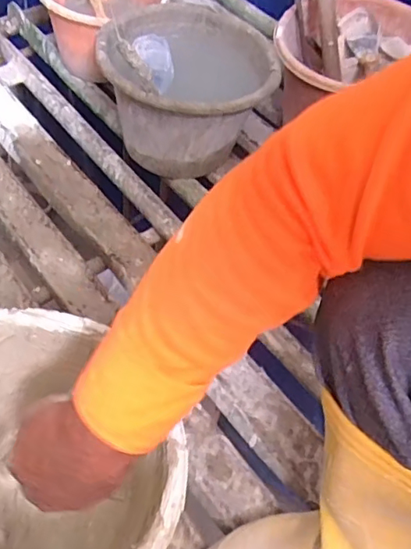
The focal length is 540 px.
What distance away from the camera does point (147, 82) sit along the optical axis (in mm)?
765

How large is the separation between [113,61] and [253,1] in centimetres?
65.4

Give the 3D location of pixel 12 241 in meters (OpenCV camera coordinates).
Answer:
(-0.310, -0.053, 0.848)

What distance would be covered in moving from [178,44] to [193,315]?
75.7 centimetres

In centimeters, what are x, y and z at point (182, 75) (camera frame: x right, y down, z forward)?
(-4.5, -37.2, 100.6)

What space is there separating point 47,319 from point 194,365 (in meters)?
0.25

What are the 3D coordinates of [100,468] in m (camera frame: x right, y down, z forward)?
(-0.073, 0.134, 0.372)

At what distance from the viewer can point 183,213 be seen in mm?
951

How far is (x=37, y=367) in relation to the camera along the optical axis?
23.39 inches

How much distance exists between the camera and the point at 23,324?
0.54 meters

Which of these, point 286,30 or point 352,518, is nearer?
point 352,518

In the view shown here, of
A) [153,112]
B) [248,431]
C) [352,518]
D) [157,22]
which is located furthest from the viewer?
[157,22]

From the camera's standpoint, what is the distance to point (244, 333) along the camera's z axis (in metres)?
0.34

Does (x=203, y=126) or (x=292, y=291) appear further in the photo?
(x=203, y=126)

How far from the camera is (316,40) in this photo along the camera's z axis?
0.98 m

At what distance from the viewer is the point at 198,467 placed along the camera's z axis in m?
0.67

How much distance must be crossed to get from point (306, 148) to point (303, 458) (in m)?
0.51

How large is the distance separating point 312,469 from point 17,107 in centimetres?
80.5

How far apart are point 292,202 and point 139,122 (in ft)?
2.06

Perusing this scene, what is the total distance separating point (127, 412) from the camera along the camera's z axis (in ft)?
1.17

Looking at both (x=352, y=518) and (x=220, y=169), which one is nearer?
(x=352, y=518)

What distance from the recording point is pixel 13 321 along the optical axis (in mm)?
540

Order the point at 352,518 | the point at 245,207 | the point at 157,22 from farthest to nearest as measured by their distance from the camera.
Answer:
the point at 157,22 → the point at 352,518 → the point at 245,207
